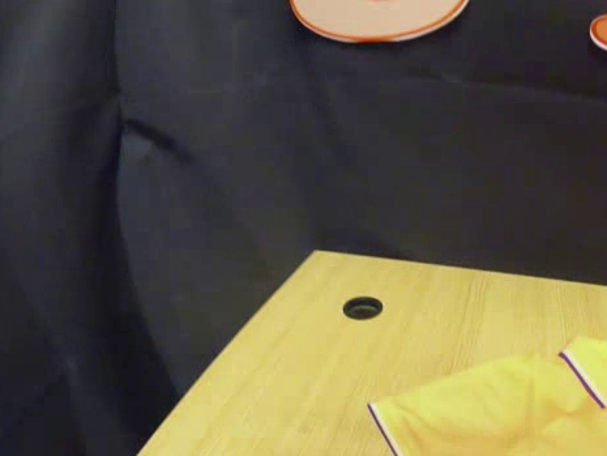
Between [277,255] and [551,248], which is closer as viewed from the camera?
[551,248]

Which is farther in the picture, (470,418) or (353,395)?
(353,395)

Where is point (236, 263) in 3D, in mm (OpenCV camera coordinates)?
(-120, 67, 738)

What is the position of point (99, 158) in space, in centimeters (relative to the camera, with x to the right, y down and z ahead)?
(-35.1, -13.9, 63.6)

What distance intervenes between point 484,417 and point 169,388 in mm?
652

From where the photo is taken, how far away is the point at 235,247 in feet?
2.39

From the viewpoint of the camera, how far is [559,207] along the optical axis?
0.49 m

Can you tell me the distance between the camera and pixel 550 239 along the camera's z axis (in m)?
0.52

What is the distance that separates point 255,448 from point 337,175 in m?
0.45

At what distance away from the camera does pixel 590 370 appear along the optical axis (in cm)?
34.8

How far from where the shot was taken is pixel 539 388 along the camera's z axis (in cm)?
34.7

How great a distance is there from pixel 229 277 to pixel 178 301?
11.1 centimetres

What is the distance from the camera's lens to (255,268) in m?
0.74

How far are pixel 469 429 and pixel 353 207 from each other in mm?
421

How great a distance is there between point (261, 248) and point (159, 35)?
0.47 m

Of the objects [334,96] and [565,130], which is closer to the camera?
[565,130]

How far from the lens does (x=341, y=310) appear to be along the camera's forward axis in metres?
0.57

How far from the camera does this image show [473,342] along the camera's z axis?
45.5 cm

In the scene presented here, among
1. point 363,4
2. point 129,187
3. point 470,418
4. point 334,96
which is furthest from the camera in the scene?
point 129,187

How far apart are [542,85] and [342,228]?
1.301ft

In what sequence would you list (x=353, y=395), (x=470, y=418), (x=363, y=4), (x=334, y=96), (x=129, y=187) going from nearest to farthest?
1. (x=470, y=418)
2. (x=353, y=395)
3. (x=363, y=4)
4. (x=334, y=96)
5. (x=129, y=187)

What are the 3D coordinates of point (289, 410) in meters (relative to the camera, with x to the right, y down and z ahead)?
(-0.026, 0.215, 0.407)

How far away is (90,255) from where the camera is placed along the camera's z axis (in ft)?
2.09
